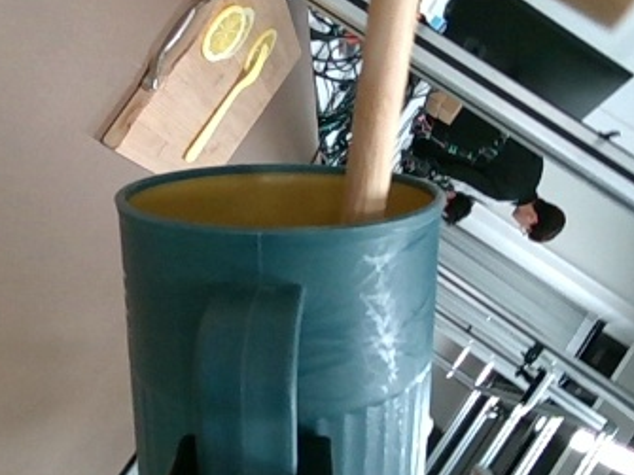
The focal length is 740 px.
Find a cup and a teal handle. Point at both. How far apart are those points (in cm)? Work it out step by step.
Cup: at (282, 318), depth ≈ 13.7 cm
Teal handle: at (248, 332), depth ≈ 13.5 cm
Gap in the image plane ≈ 0.7 cm
Depth gap = 13.7 − 13.5 = 0.2 cm
Straight-line distance = √(gap in the image plane² + depth gap²) = √(0.7² + 0.2²) = 0.7 cm
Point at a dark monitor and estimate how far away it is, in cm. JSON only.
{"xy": [493, 21], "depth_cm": 125.6}
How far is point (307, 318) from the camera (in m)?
0.148
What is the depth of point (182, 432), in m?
0.159
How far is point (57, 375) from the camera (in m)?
0.960
